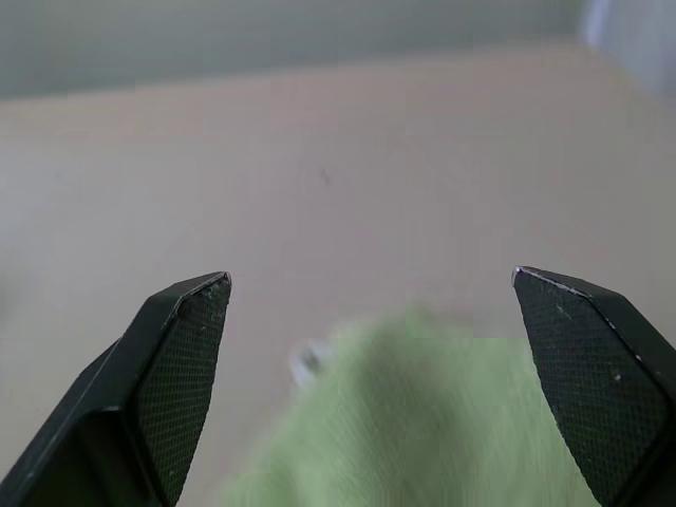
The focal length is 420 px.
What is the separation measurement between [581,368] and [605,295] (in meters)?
0.014

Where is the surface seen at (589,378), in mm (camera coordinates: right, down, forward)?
(45, 22, 72)

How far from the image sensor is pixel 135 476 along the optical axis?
62 mm

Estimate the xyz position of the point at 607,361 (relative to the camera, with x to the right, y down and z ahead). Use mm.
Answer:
(45, 18, 68)

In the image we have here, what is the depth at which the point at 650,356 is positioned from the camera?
6.2cm

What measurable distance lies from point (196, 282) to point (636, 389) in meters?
0.080

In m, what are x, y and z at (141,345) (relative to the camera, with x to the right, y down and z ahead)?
(-0.030, 0.014, 0.064)

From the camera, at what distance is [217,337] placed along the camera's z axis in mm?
94

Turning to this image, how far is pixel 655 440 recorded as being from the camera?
5.9 cm

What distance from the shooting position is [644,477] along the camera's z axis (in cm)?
6.1

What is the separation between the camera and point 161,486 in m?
0.065

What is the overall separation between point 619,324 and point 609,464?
0.075 ft

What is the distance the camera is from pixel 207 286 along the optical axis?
0.291ft

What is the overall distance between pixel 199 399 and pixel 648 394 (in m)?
0.076

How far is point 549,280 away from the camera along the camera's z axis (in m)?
0.088

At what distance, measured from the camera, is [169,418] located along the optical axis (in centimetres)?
6.8

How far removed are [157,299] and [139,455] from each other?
1.03 inches
